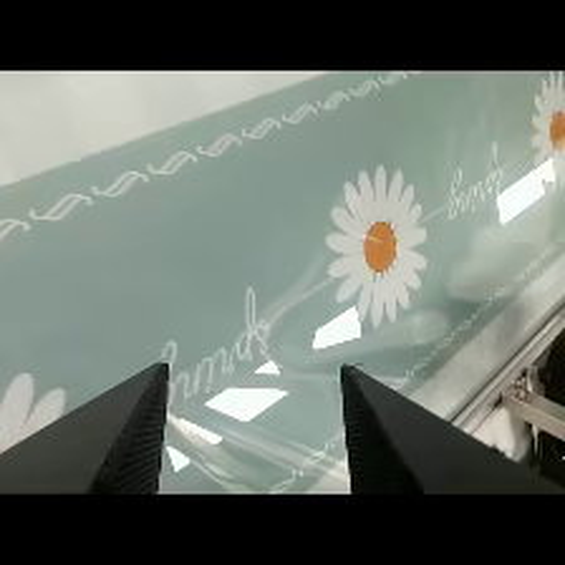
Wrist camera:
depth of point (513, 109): 0.567 m.
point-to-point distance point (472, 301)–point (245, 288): 0.265 m.
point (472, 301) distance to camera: 0.548 m.
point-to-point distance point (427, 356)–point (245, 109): 0.264 m.
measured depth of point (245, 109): 0.363 m.
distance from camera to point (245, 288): 0.375 m.
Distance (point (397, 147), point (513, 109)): 0.180 m.
